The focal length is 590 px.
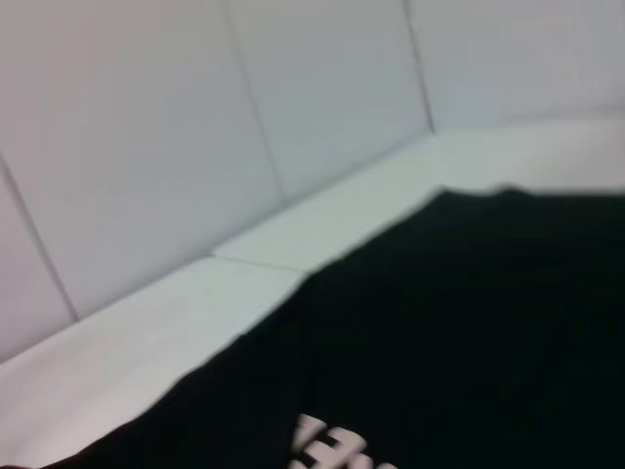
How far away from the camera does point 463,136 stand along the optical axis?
114.9 centimetres

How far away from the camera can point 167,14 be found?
0.867 metres

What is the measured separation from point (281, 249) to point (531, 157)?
1.311ft

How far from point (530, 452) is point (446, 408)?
0.071m

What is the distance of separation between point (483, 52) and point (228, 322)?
2.416 ft

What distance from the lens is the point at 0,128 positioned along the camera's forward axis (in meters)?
0.753

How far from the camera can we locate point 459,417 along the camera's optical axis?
0.398 m

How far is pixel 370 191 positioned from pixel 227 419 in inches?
22.53

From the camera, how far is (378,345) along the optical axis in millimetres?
519

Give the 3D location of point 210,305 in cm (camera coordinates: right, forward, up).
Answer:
(-13.5, 73.5, -8.6)

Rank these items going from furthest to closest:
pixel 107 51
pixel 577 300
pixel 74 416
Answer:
pixel 107 51 > pixel 74 416 > pixel 577 300

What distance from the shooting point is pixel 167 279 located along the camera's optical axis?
34.63 inches

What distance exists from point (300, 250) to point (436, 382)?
400mm

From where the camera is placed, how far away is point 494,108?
1142mm

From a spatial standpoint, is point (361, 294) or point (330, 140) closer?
point (361, 294)

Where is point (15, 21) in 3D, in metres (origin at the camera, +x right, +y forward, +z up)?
(-0.380, 0.746, 0.269)

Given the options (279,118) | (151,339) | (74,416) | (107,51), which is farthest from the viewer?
(279,118)

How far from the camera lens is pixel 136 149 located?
0.865 metres

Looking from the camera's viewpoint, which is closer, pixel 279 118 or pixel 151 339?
pixel 151 339

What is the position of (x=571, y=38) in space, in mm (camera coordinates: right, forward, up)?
(413, 977, 323)

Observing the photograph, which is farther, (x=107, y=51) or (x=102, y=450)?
(x=107, y=51)

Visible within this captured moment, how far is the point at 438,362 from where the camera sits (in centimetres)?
46.6

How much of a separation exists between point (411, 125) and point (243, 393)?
846 mm
